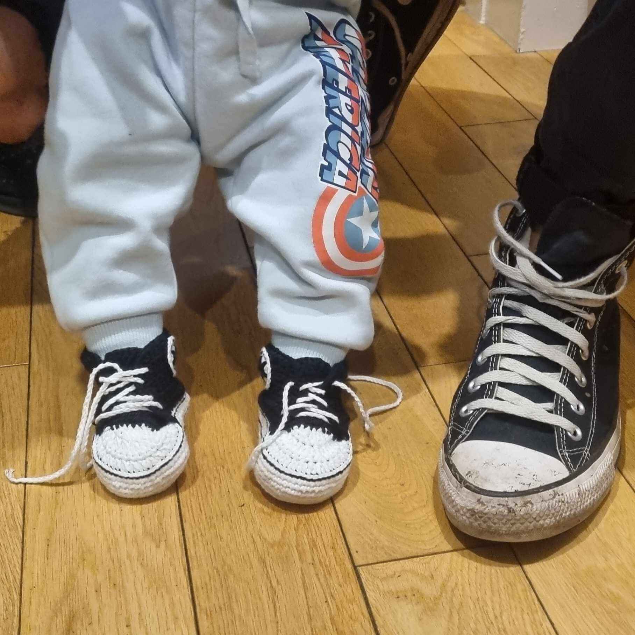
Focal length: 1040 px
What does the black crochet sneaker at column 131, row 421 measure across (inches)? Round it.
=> 3 in
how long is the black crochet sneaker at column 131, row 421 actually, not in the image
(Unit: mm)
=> 113 mm
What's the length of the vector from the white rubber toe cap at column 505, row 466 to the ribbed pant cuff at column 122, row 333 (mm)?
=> 268 mm
